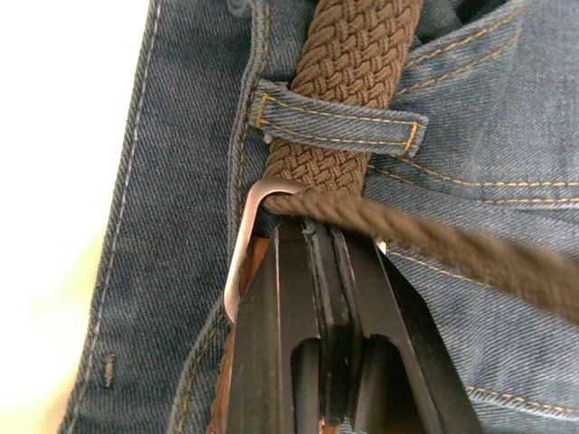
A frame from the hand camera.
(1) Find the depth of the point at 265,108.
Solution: I'd say 0.096 m.
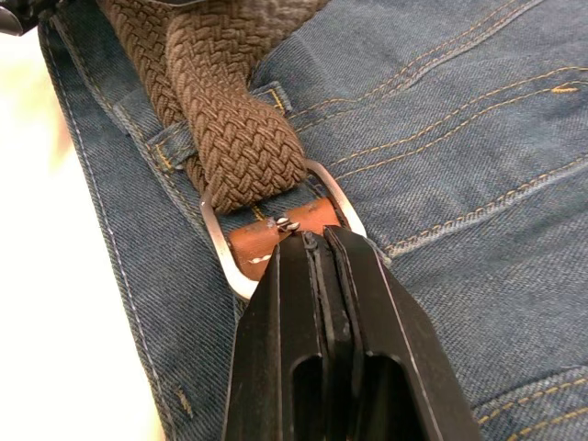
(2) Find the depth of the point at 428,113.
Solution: I'd say 0.151 m.
